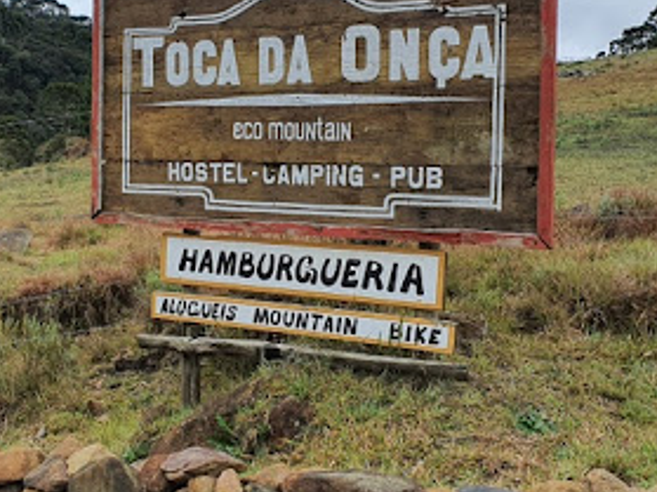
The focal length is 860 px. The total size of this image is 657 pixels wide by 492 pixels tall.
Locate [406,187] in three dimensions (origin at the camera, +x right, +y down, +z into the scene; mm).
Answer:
(403, -317, 4603)

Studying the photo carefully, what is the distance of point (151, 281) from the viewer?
718cm

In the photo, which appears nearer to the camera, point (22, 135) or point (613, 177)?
point (613, 177)

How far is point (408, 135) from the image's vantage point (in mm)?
4580

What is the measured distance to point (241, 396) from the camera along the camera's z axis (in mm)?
4756

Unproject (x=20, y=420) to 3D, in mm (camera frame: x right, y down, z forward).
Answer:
(-1984, 1115, 5439)

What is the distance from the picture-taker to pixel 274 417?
14.6 ft

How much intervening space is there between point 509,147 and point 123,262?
15.3 ft

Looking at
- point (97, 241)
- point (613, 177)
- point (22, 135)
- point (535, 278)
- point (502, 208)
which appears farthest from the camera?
point (22, 135)

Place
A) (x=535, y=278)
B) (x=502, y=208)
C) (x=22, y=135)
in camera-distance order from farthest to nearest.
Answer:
(x=22, y=135)
(x=535, y=278)
(x=502, y=208)

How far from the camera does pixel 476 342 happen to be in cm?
539

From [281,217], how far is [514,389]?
156 centimetres

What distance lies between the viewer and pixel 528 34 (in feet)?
14.1

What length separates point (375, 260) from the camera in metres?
4.75

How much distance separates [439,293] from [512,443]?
84 centimetres

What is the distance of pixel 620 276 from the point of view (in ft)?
19.2

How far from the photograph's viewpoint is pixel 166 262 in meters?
5.22

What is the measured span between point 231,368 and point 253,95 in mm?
1756

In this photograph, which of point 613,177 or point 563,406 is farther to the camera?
point 613,177

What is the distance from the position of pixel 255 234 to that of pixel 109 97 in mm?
1313

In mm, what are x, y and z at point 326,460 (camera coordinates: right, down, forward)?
(-20, 977, 4027)

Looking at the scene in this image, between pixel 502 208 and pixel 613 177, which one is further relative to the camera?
pixel 613 177

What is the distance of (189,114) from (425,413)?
7.20 ft
